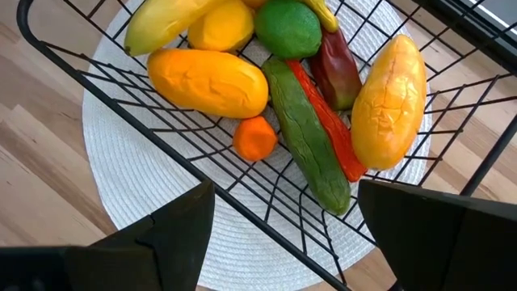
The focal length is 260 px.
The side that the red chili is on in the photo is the right.
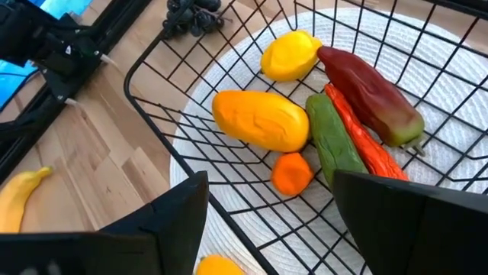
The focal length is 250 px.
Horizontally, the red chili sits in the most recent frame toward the right.
